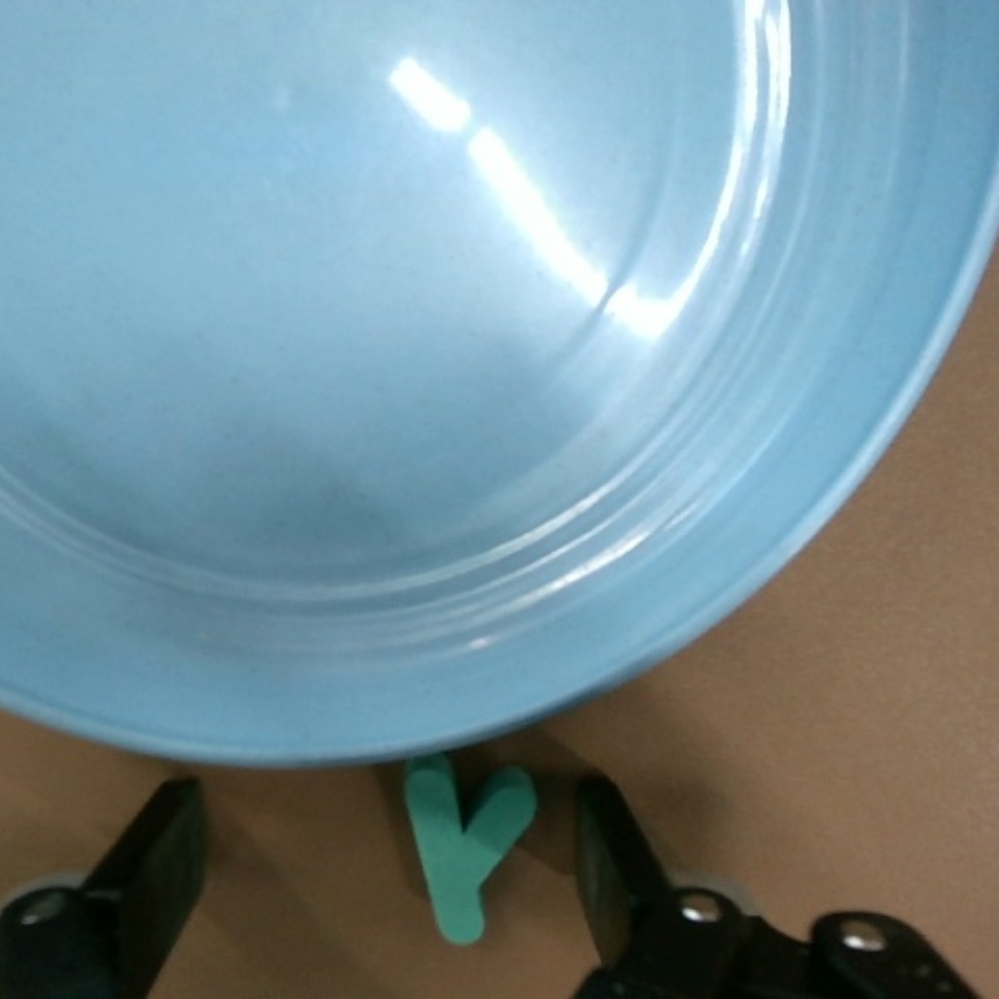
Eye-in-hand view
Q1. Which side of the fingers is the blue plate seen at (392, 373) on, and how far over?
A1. right 3 millimetres

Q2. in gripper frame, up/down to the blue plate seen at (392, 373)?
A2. up 87 millimetres

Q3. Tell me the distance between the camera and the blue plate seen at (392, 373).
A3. ~129 millimetres

